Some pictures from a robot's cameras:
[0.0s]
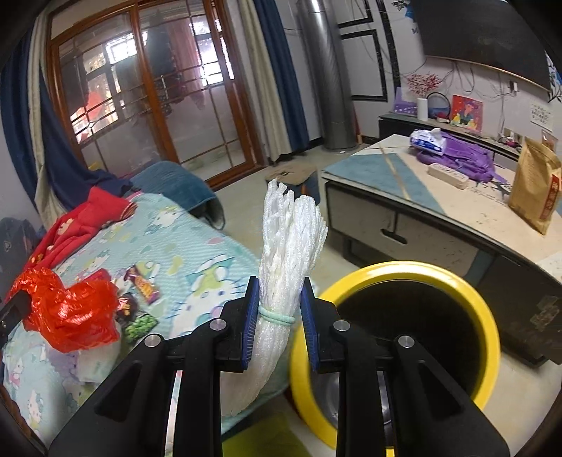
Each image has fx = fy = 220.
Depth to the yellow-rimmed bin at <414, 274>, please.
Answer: 26.5 centimetres
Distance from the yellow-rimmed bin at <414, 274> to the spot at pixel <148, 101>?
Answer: 203.5 centimetres
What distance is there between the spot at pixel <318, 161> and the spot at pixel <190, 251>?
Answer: 192.7 centimetres
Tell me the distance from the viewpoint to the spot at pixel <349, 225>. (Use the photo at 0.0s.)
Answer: 82.2 centimetres
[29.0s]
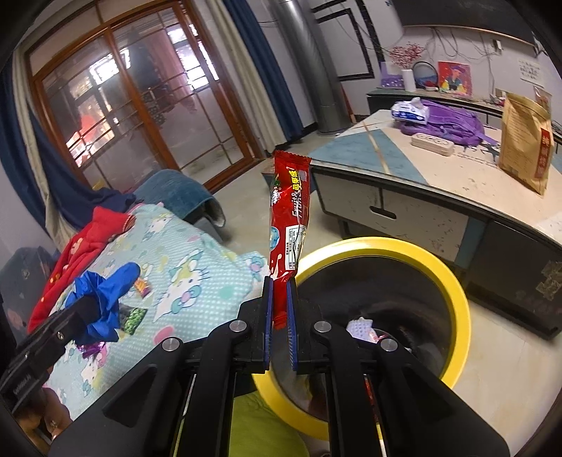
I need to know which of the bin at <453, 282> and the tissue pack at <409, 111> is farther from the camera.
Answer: the tissue pack
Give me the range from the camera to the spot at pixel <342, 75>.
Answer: 181.1 centimetres
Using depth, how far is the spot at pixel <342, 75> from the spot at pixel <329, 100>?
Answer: 38.0 centimetres
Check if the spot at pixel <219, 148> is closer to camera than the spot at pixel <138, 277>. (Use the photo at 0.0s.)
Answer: no
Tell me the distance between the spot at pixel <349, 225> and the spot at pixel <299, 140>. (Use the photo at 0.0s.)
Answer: 154.2 centimetres
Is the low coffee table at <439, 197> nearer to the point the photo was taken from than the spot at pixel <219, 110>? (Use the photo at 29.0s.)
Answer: yes
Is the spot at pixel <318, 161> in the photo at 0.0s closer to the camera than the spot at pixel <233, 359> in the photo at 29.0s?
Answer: no
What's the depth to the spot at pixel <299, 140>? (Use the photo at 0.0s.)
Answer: 206.9 centimetres
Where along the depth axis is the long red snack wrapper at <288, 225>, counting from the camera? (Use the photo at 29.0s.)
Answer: 13.0 centimetres
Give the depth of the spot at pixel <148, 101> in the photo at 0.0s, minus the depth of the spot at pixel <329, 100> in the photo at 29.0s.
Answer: -54.2 centimetres
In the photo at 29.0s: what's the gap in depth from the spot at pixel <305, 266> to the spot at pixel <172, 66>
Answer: 108.2 centimetres
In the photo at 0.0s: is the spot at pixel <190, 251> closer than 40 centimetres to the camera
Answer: yes
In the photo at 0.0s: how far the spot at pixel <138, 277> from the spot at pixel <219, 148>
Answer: 197.0 centimetres
